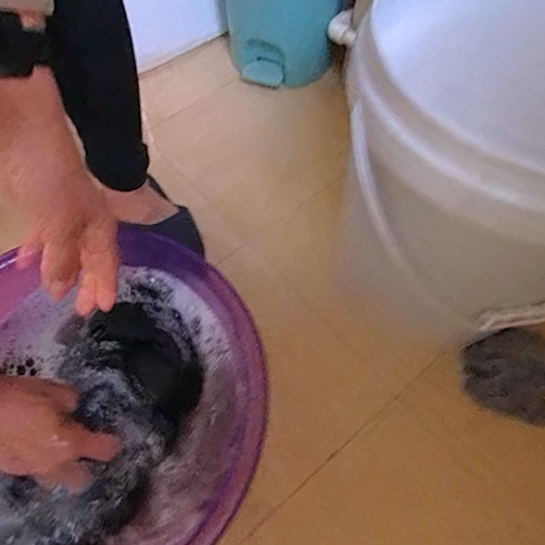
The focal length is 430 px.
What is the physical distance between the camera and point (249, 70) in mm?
788

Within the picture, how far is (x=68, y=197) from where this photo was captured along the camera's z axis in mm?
290

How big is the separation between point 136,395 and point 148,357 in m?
0.041

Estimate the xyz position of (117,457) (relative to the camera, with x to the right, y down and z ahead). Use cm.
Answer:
(-15.6, 18.6, 42.2)

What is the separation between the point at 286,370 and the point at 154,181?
1.223 feet

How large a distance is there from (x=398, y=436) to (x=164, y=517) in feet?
0.910

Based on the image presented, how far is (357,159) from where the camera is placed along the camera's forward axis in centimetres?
36.1

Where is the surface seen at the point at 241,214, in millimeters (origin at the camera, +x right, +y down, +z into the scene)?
(-50, -92, 684)

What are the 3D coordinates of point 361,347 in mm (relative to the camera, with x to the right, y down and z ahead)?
(116, 98, 570)

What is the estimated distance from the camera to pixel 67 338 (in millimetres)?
483

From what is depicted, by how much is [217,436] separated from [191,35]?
0.751 m

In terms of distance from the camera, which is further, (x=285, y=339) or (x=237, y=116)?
(x=237, y=116)

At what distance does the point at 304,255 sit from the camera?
2.082 ft

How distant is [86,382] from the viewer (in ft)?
1.472

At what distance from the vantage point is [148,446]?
440 mm

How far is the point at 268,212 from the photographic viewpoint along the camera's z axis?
68.4cm

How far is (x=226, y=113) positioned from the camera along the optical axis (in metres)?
0.792

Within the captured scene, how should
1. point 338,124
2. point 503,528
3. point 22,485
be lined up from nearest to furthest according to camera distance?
point 22,485 → point 503,528 → point 338,124

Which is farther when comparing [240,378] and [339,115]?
[339,115]

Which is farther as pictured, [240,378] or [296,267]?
[296,267]

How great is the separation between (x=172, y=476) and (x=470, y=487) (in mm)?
328

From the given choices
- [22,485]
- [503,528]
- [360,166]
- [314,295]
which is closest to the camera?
[360,166]

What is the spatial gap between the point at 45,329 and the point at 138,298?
0.113 metres
